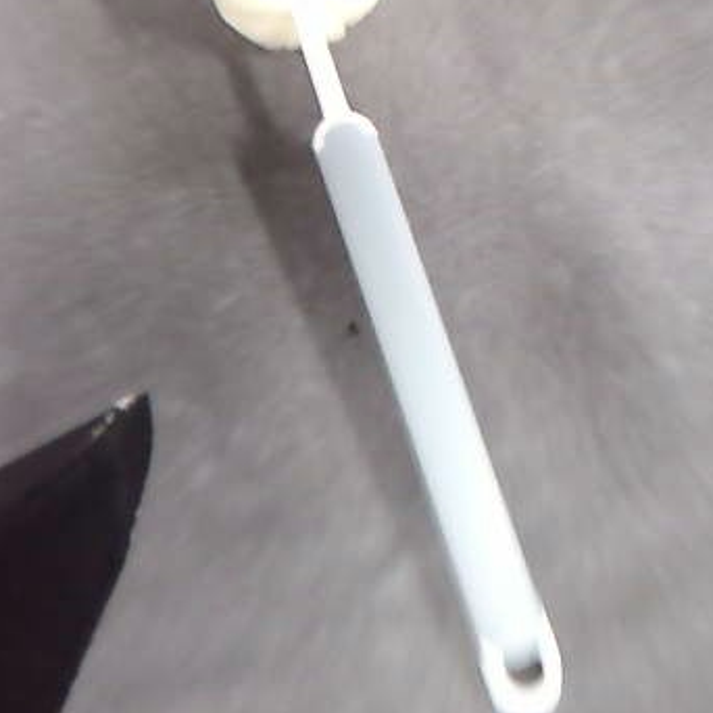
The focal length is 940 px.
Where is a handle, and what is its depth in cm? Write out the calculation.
Location: (515, 641)
Endpoints: (408, 427), (469, 408)
Size in pixels = sqrt((469 - 408)**2 + (427 - 408)**2) = 64 px
True size ~ 1.8 cm
Depth = focal length * true size / size in pixels = 940 * 1.8 / 64 = 26.4 cm
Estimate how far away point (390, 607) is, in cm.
25.5
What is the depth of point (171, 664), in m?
0.247
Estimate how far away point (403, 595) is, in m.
0.257
